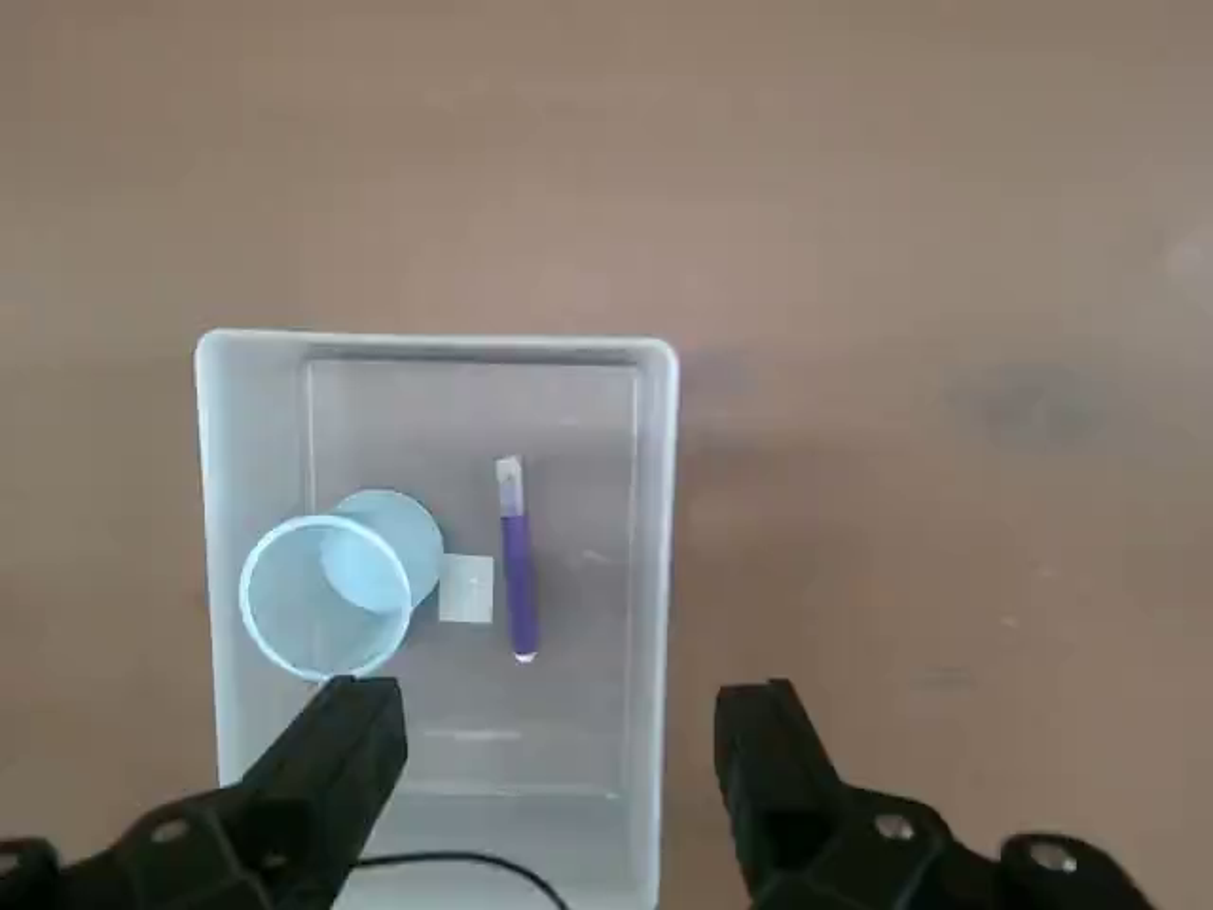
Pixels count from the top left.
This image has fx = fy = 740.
Query: What 3D move in camera directions (left/right, up/down, forward/back) takes the small white label at pixel [465, 586] to the position of the purple marker at pixel [516, 529]?
Result: Right: 1.4 inches, up: 1.5 inches, back: 0.3 inches.
Query: Is the small white label too wide for the fingers, given they open to 2.6 inches?
Result: No.
